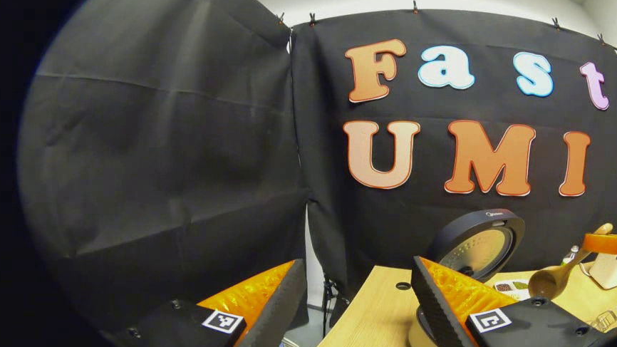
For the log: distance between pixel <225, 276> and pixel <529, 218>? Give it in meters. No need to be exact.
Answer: 1.16 meters
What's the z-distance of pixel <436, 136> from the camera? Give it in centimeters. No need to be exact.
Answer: 77 centimeters
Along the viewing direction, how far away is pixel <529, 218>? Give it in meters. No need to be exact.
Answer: 0.57 meters
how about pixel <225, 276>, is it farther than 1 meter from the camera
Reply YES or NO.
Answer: NO
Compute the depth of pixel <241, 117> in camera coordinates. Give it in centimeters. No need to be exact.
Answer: 79 centimeters
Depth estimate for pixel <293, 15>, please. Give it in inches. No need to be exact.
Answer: 42 inches
